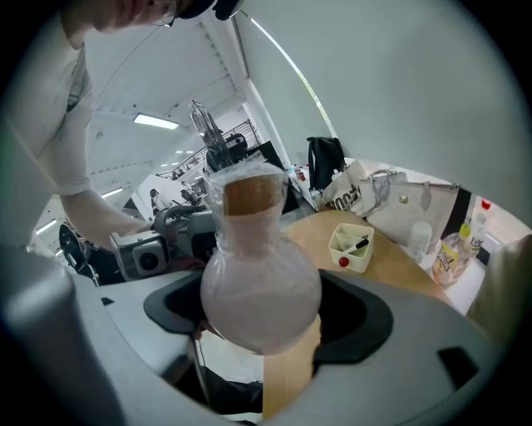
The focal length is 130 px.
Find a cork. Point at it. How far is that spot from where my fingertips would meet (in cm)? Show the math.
Where the fingertips would meet: at (257, 270), depth ≈ 10.7 cm
Cork: at (255, 194), depth ≈ 6.9 cm
Forward = object depth - fingertip depth = 6.9 - 10.7 = -3.8 cm
Right of the fingertips ≈ 0.2 cm
Down from the fingertips ≈ -6.3 cm
Straight-line distance = √(forward² + right² + down²) = √((-3.8)² + 0.2² + (-6.3)²) = 7.4 cm
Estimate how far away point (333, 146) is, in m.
0.836
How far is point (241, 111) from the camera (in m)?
3.479
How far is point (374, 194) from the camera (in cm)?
41.8
